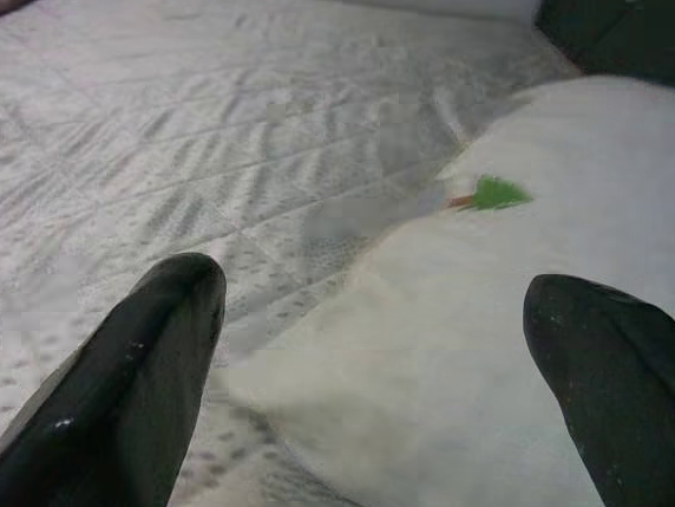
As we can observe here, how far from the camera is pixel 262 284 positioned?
0.409 meters

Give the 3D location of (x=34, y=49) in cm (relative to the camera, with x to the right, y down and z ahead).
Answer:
(-47.0, -31.8, 75.4)

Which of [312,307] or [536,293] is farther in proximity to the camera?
[312,307]

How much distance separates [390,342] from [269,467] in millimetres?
120

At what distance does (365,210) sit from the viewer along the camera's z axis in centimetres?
51.4

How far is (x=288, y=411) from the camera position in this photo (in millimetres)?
259

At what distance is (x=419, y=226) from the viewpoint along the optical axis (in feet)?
0.977

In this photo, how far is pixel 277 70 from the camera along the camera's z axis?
2.603ft

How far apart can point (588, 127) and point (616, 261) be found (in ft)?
0.501

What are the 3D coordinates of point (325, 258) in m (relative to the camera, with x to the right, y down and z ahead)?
(-0.011, 0.005, 0.445)

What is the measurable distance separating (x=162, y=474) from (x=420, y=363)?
0.551 ft

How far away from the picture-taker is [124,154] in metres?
0.545

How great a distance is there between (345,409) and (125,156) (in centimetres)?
43.1

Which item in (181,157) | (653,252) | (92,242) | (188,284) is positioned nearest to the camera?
(188,284)

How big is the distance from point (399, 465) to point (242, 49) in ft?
2.645

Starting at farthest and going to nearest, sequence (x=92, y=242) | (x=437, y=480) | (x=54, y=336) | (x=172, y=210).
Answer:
(x=172, y=210) > (x=92, y=242) > (x=54, y=336) > (x=437, y=480)

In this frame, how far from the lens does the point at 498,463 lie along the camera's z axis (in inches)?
7.76

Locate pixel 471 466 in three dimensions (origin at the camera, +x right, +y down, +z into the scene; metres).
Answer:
(0.057, 0.090, 0.202)

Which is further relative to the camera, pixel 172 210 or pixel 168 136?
pixel 168 136

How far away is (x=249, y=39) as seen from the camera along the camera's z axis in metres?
0.896

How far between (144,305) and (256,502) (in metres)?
0.241

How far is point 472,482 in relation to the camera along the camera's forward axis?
0.661 ft
